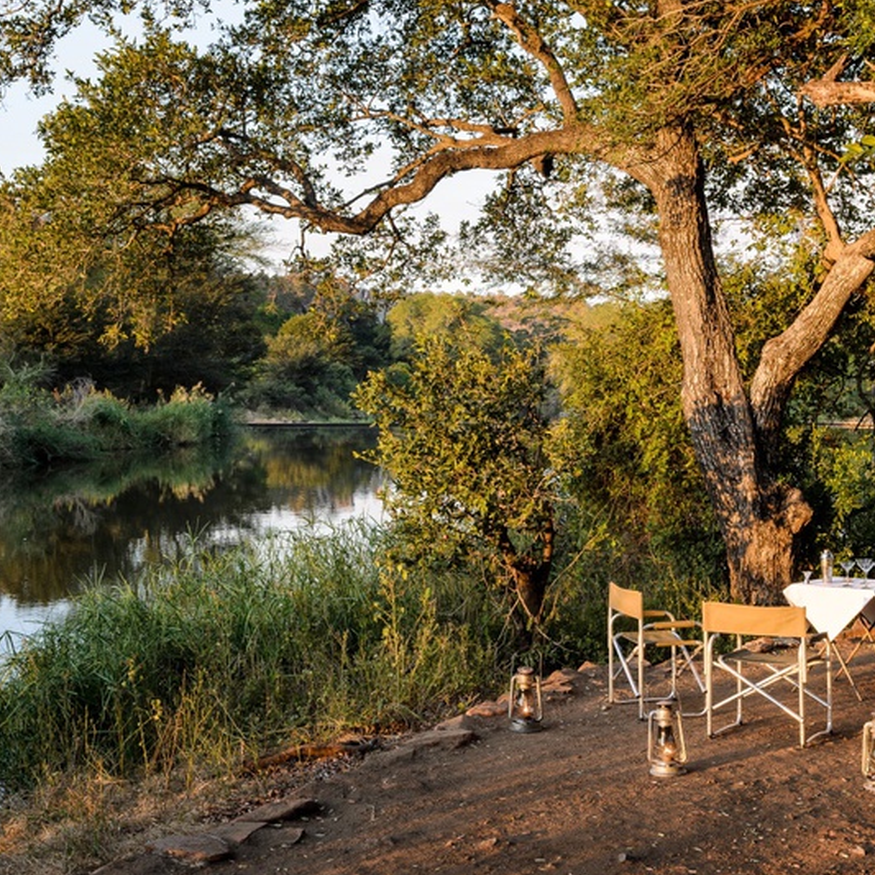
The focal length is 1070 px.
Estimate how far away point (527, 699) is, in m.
5.66
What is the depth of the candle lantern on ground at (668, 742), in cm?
462.9
